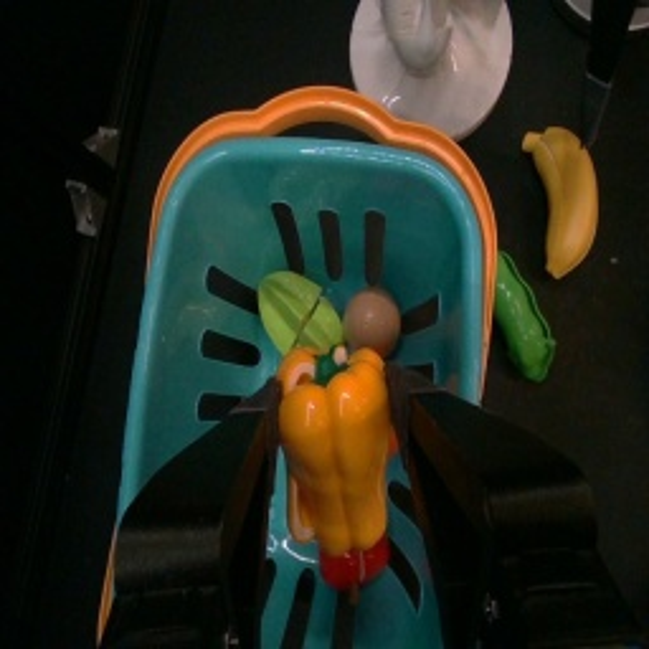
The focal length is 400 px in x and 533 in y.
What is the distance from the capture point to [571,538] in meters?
0.072

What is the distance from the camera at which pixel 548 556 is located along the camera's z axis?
0.071 metres

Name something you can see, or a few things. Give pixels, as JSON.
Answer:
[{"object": "basket", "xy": [229, 229]}, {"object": "squash", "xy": [340, 457]}]

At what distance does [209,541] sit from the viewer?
0.228 ft

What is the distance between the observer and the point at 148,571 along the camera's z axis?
6.8 cm
